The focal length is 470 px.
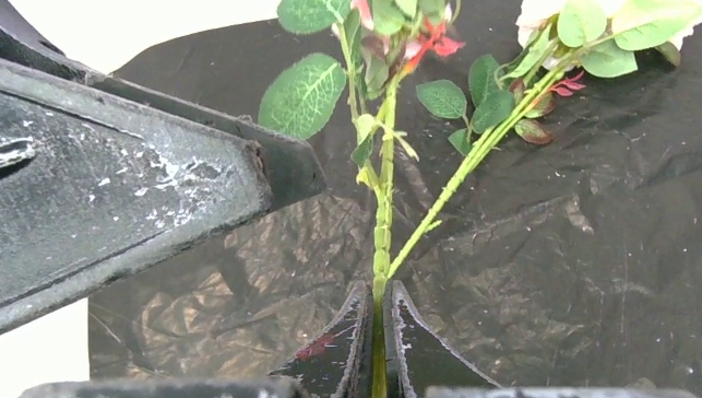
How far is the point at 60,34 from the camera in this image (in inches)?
20.40

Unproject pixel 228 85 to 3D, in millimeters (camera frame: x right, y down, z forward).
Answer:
(-107, -99, 434)

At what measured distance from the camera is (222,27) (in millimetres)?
464

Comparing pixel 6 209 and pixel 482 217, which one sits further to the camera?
pixel 482 217

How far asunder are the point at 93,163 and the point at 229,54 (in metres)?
0.398

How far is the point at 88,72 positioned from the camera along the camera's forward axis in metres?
0.121

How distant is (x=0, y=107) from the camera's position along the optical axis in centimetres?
7.8

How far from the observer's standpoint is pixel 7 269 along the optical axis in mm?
80

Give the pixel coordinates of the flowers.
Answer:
[305, 92]

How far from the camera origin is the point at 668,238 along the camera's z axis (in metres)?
0.297

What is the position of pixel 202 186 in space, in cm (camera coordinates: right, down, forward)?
(-2.3, -0.2, 7.6)

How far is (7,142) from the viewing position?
3.07 inches

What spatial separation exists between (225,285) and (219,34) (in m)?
0.241

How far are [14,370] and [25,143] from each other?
39.0 centimetres

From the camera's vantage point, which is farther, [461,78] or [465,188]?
[461,78]

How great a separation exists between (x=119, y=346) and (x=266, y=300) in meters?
0.118

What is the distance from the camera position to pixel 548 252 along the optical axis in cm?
31.4

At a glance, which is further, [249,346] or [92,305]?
[92,305]
